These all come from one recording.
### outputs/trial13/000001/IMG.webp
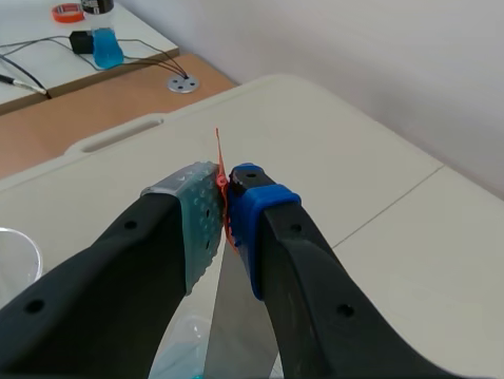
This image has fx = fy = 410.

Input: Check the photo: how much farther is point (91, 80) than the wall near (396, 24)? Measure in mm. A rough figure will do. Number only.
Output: 377
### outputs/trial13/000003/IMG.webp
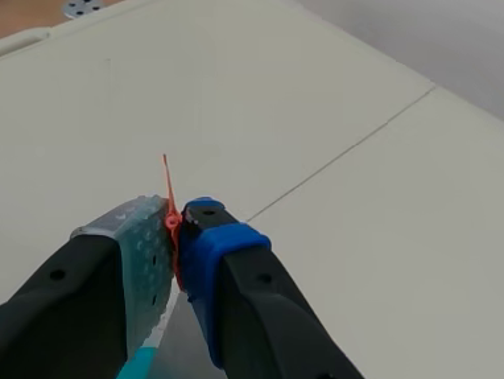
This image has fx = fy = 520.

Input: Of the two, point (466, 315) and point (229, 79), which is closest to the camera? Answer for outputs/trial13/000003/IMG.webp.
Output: point (466, 315)
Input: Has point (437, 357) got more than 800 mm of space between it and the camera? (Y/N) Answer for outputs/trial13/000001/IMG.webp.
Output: N.
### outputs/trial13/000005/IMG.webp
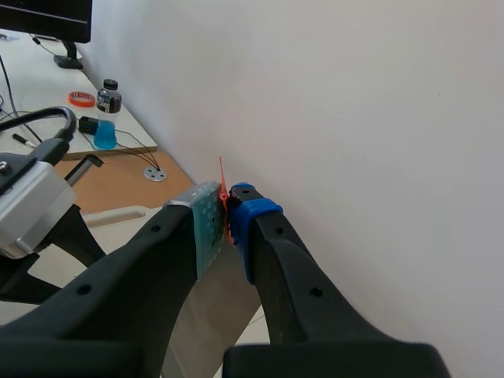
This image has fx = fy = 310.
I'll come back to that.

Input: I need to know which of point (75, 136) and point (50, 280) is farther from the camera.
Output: point (75, 136)
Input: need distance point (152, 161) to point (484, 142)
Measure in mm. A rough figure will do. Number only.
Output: 928
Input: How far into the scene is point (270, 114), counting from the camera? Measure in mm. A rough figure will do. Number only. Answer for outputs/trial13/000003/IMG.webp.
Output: 407
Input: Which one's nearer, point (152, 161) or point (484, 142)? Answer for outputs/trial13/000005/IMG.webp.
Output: point (484, 142)
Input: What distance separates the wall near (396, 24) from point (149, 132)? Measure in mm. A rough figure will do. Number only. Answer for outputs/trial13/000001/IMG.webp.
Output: 389
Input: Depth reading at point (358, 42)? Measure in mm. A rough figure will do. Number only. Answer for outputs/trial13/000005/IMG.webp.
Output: 581
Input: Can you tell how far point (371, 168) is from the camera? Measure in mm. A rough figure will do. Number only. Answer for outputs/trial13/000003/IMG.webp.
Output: 378
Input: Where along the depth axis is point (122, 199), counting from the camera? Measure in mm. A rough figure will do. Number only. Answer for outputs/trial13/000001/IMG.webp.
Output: 423
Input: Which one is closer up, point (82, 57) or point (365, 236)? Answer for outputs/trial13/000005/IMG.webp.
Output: point (365, 236)
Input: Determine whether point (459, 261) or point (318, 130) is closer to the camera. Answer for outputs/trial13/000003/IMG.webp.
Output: point (459, 261)
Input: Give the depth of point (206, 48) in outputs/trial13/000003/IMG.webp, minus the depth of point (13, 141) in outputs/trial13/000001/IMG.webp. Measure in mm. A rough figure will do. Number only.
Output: -353
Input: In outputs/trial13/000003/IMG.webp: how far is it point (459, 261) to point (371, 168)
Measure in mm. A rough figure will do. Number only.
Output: 89
